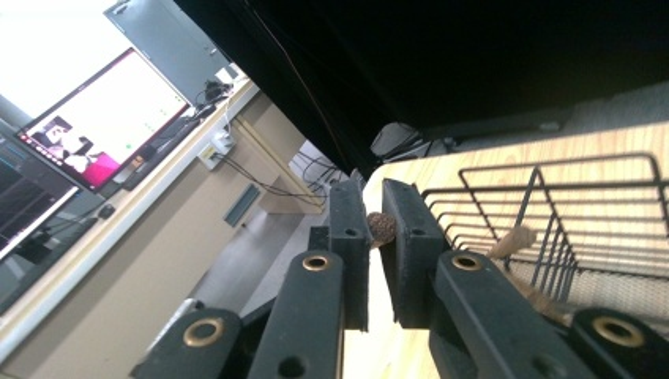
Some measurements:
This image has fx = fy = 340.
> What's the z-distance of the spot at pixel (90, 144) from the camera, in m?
Depth: 1.471 meters.
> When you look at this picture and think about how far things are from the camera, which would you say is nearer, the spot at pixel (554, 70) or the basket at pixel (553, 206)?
The nearer one is the basket at pixel (553, 206).
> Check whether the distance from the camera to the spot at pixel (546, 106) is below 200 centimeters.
yep
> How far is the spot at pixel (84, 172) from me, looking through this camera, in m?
Maybe 1.459 meters.
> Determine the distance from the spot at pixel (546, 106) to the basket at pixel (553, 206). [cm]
That's roughly 120.9 centimeters.
